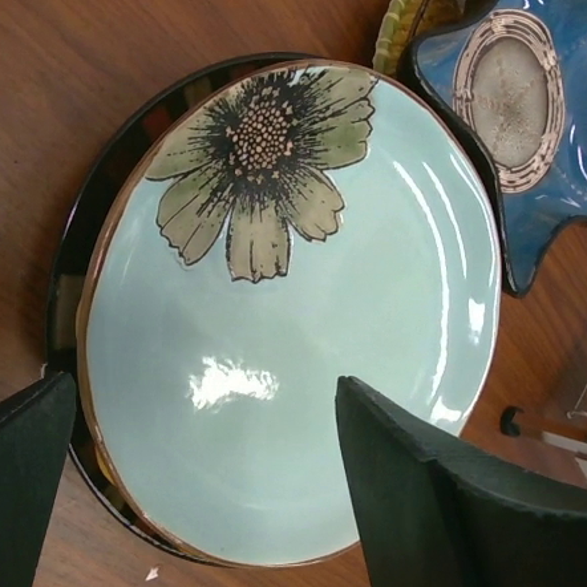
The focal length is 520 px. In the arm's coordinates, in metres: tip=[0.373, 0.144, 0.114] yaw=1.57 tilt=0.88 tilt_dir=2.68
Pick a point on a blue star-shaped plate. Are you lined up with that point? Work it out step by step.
Blue star-shaped plate: pixel (533, 83)
Going straight down, the gripper lands at: (163, 364)
Gap right in the picture ≈ 0.254 m
Gap up in the picture ≈ 0.145 m
Picture right, in the arm's axes = (cos(yaw), sin(yaw)) = (cos(1.57), sin(1.57)) = (0.001, 1.000)
Picture up, in the arm's axes = (-sin(yaw), cos(yaw)) = (-1.000, 0.001)
Move = gap right × picture right + gap up × picture up = 0.254 × (0.001, 1.000) + 0.145 × (-1.000, 0.001) = (-0.145, 0.254) m
Target = tip + move = (0.373, 0.144) + (-0.145, 0.254) = (0.228, 0.398) m
Distance to move = √((-0.145)² + 0.254²) = 0.292 m
Lined up (within 0.02 m)? 0.292 ≥ 0.02, so no
